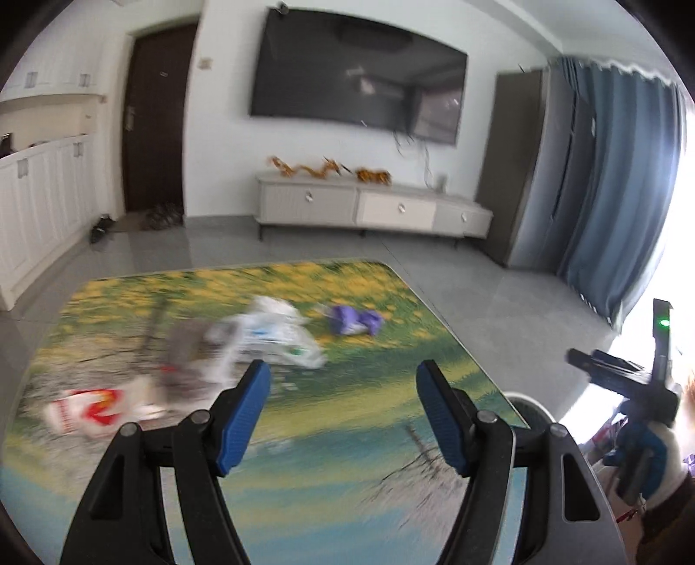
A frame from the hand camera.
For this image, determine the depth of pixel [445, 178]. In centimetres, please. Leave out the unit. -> 195.4
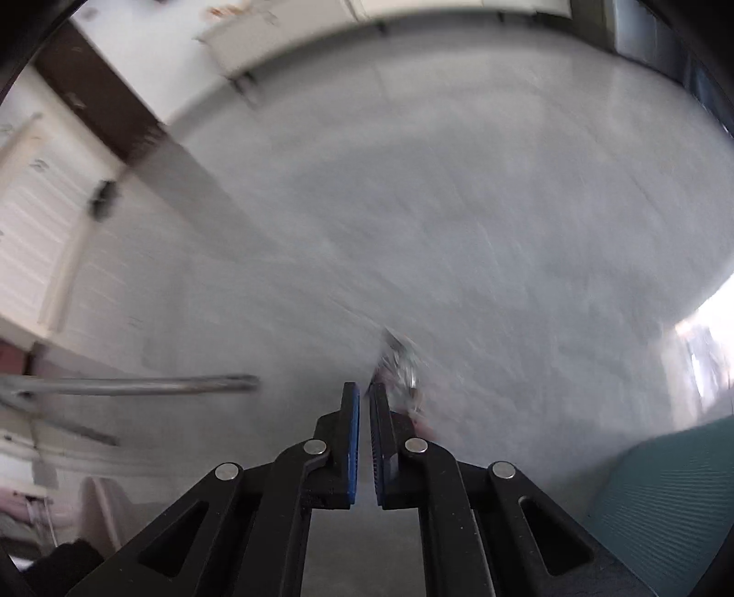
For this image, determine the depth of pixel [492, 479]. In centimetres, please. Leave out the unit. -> 6.3
